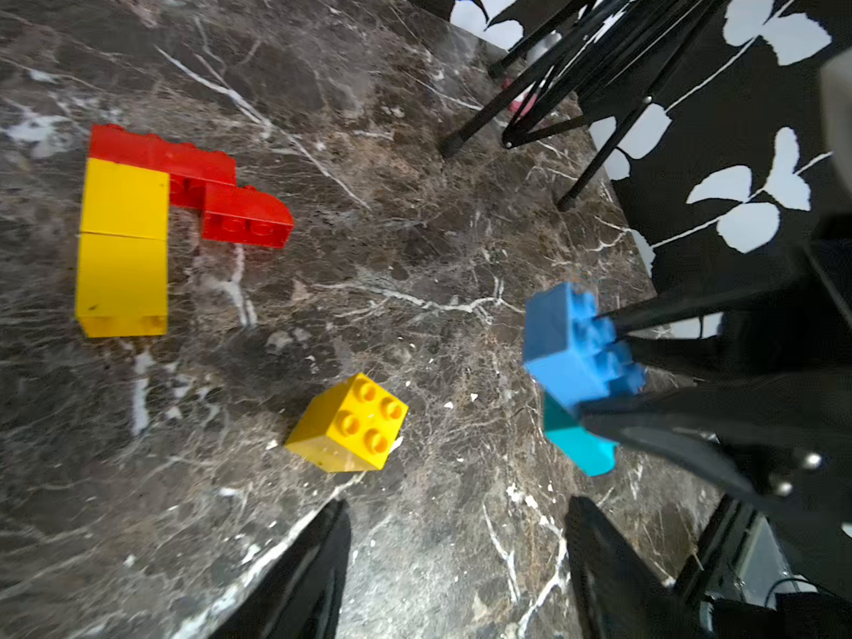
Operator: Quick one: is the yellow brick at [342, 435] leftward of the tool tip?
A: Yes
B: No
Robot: A: Yes
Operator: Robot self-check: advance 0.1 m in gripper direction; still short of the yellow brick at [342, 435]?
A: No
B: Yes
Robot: A: No
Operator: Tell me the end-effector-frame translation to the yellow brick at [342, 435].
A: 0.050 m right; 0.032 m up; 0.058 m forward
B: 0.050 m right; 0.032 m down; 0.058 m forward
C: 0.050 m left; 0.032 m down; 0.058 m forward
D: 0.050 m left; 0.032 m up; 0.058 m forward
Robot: C: 0.050 m left; 0.032 m down; 0.058 m forward
